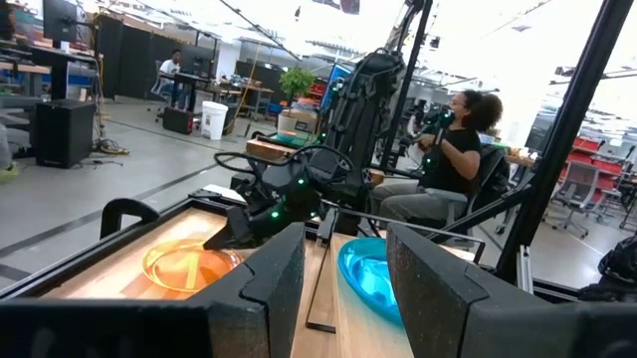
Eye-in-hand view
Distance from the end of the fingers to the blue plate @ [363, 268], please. 24.3 cm.
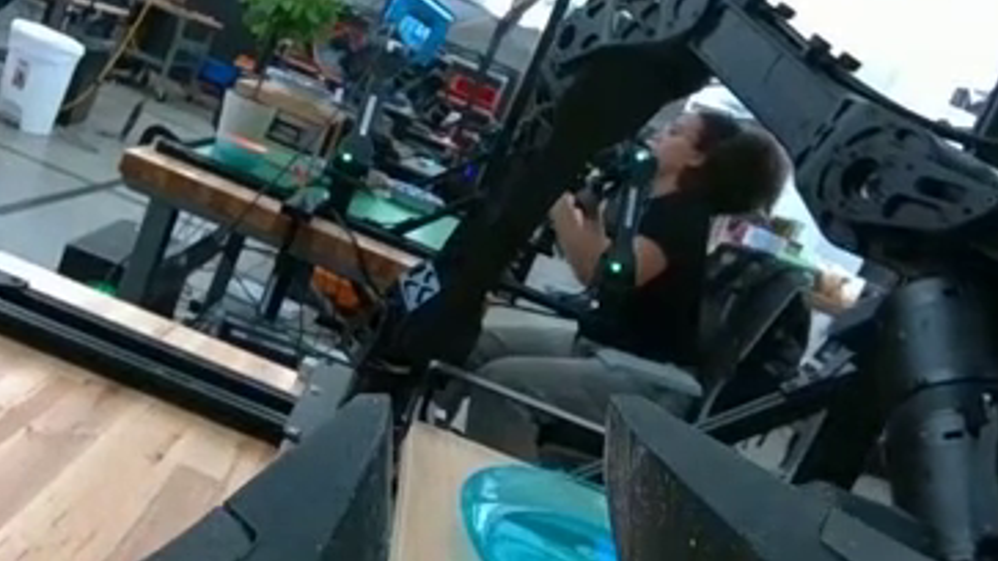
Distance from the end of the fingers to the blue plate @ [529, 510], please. 29.5 cm.
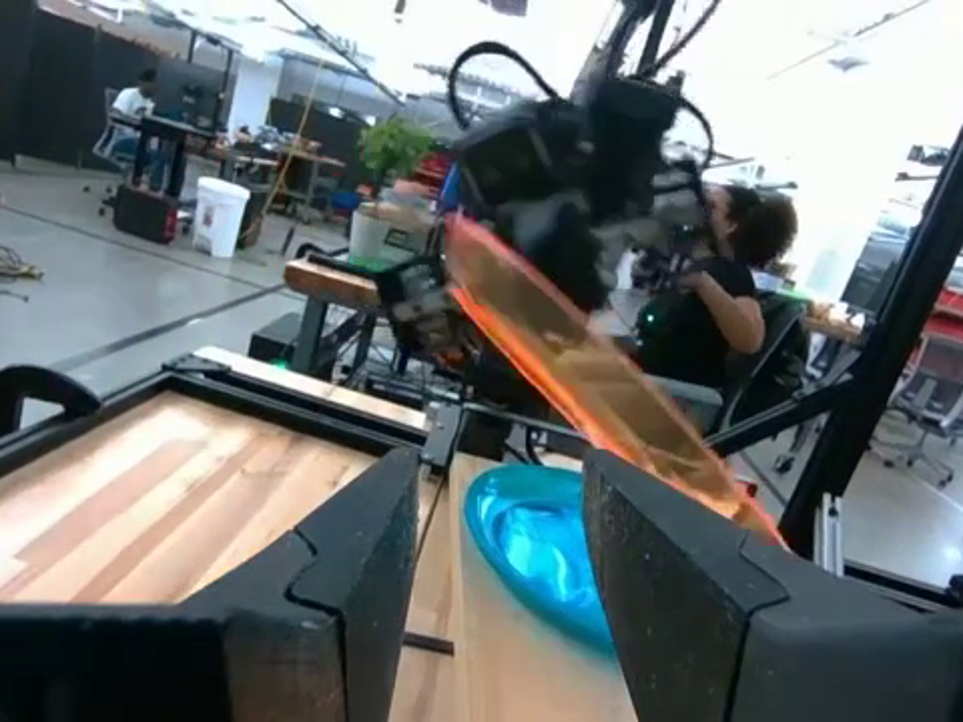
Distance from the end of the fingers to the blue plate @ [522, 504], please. 25.2 cm.
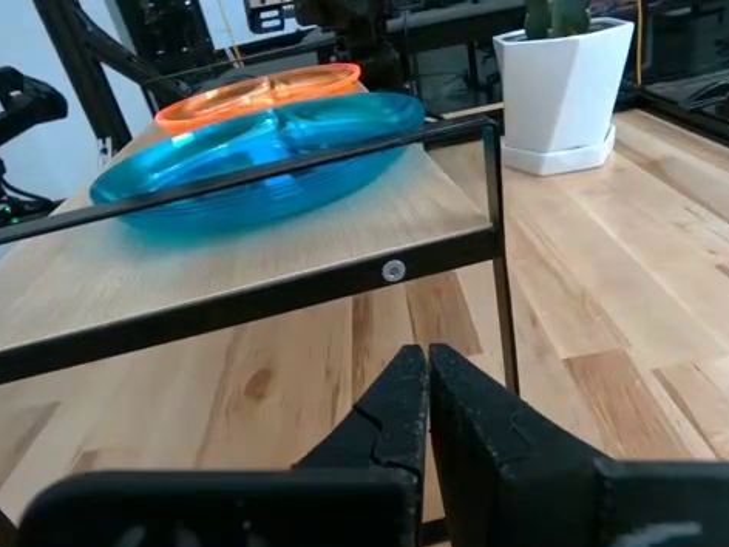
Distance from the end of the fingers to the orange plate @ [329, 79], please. 37.6 cm.
